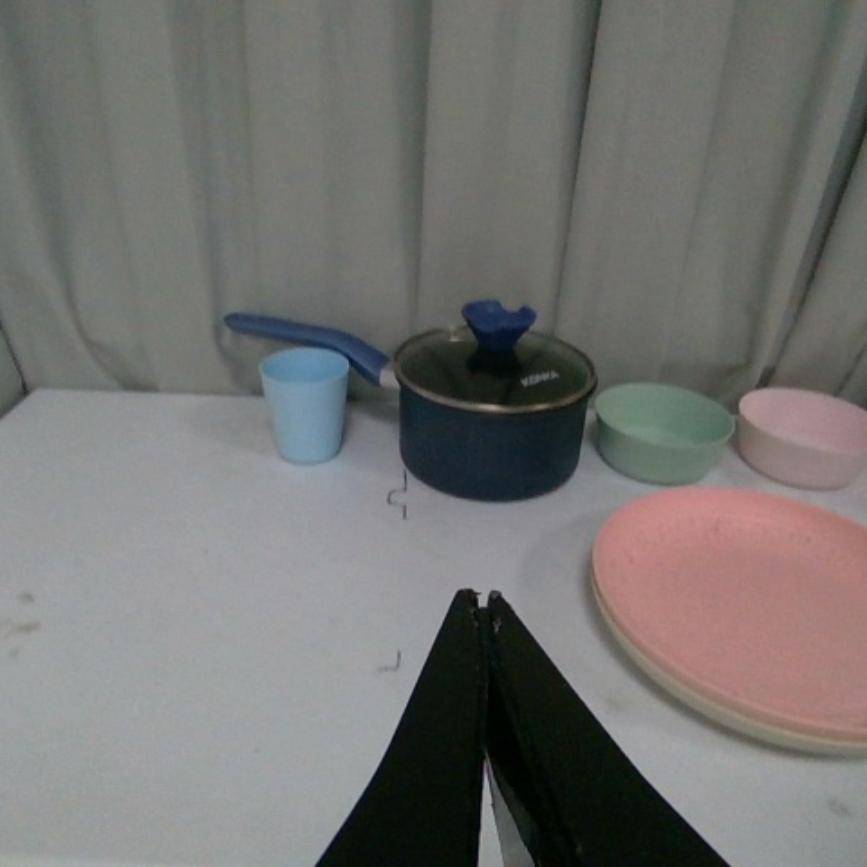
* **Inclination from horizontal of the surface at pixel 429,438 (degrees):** 84
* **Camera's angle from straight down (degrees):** 61
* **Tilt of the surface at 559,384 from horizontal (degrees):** 12
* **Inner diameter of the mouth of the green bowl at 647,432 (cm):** 11.7
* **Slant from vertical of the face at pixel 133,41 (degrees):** 3
